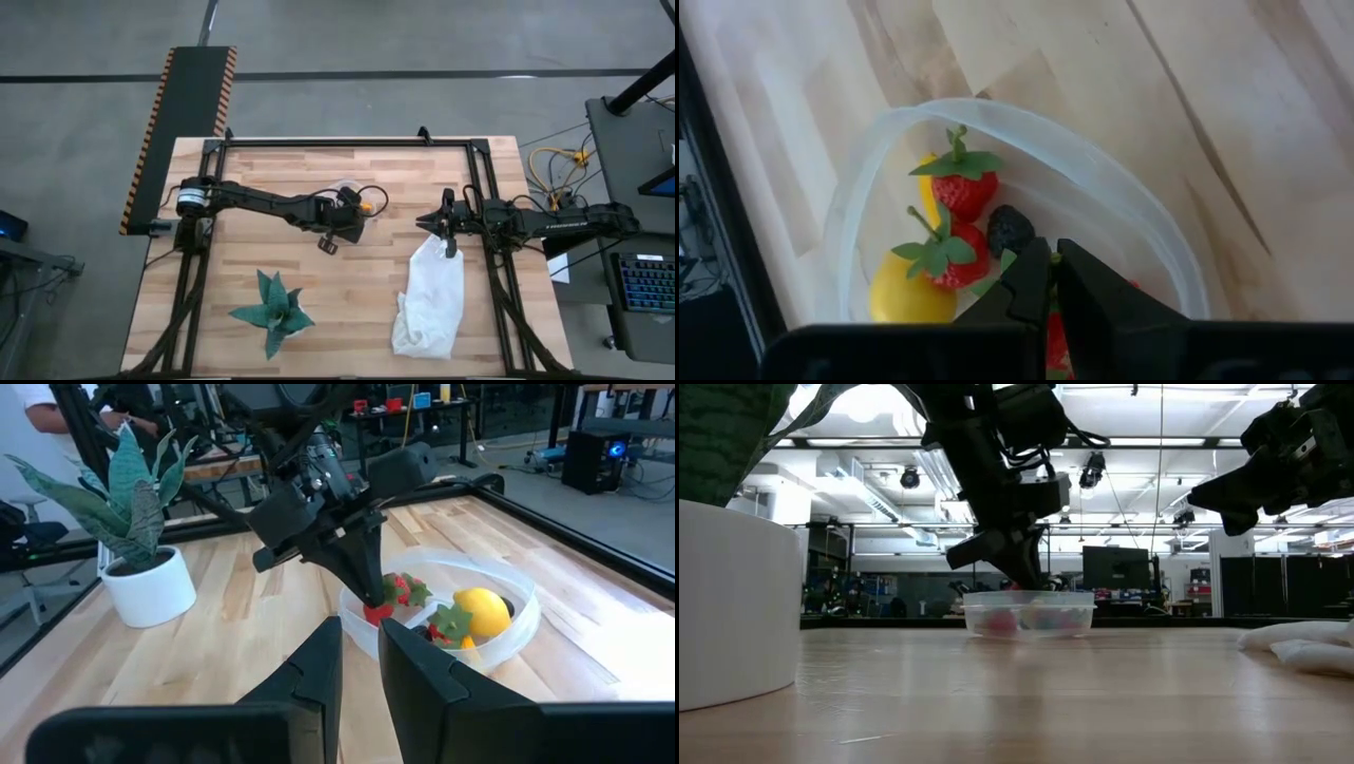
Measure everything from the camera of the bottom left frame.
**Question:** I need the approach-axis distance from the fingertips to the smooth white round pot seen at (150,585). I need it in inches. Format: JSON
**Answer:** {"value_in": 11.4}

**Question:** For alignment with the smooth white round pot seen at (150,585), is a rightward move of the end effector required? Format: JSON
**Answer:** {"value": false}

